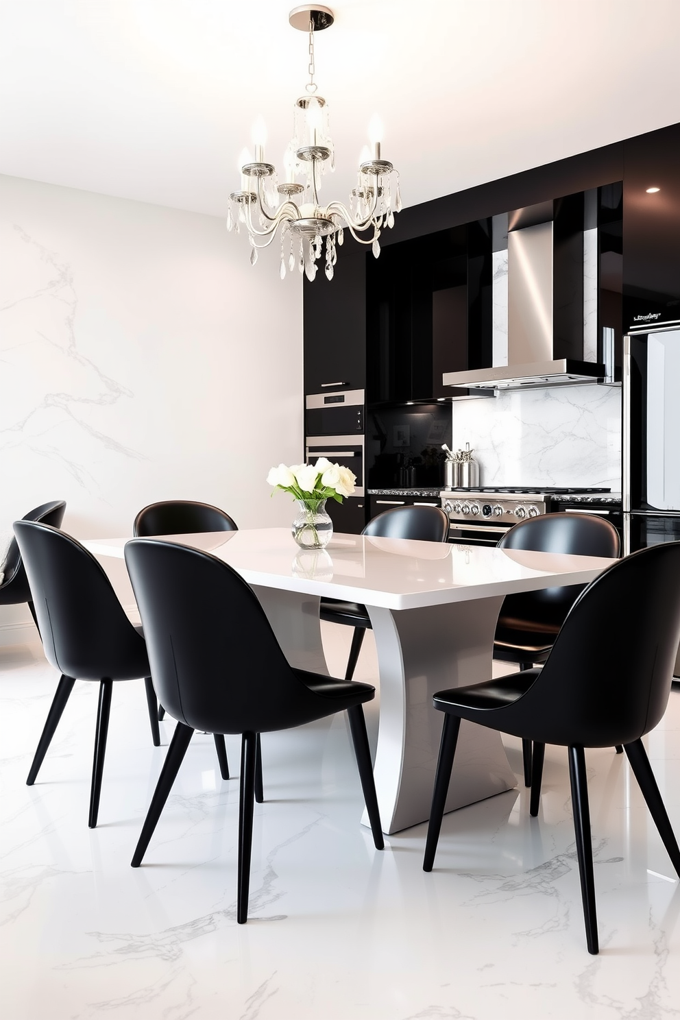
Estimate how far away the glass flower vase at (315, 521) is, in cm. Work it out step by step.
Edge pixels: (311, 501), (311, 549)
True size ≈ 15.6 cm
Size in the image = 549 − 501 = 48 px
Focal length ≈ 830 px
Distance from the camera = focal length × true size ÷ size in the image = 830 × 15.6 ÷ 48 = 269.8 cm
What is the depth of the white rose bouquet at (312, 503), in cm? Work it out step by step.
Edge pixels: (319, 458), (319, 548)
True size ≈ 28.7 cm
Size in the image = 548 − 458 = 90 px
Distance from the camera = focal length × true size ÷ size in the image = 830 × 28.7 ÷ 90 = 264.7 cm
